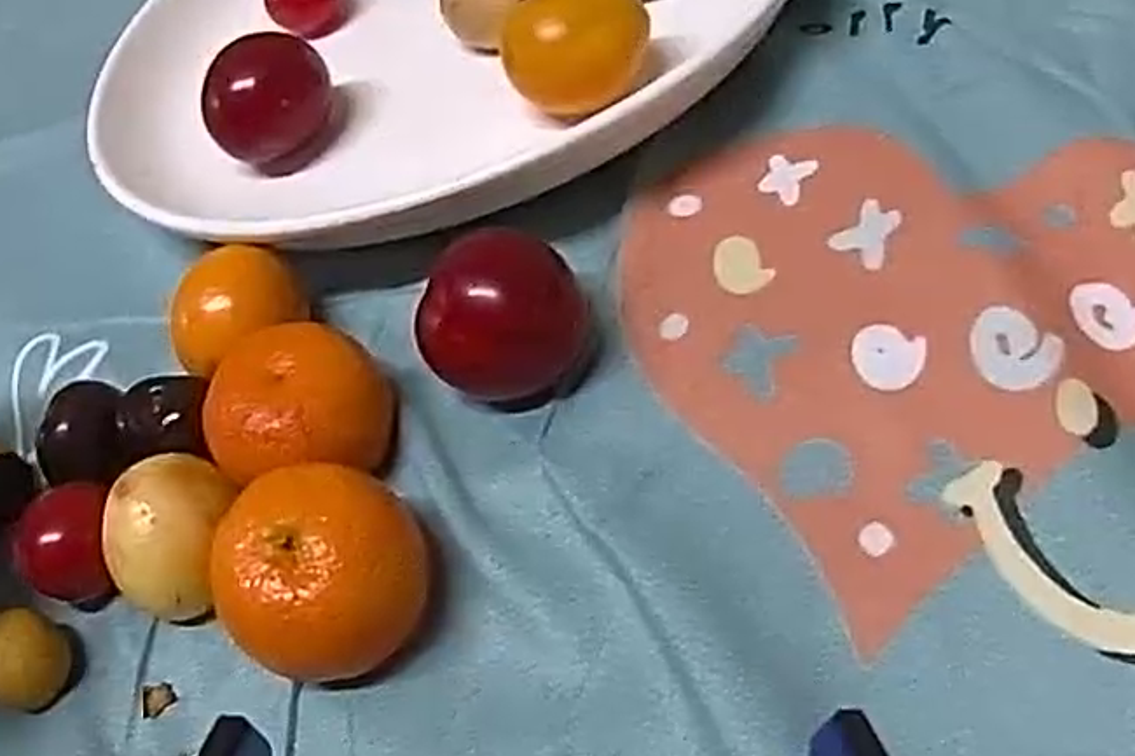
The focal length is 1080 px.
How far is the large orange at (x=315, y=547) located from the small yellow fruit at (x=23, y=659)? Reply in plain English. approx 9.5 centimeters
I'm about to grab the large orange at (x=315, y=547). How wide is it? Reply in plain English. I'd estimate 4.5 centimeters.
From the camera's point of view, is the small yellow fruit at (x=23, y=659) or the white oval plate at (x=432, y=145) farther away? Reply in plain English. It's the white oval plate.
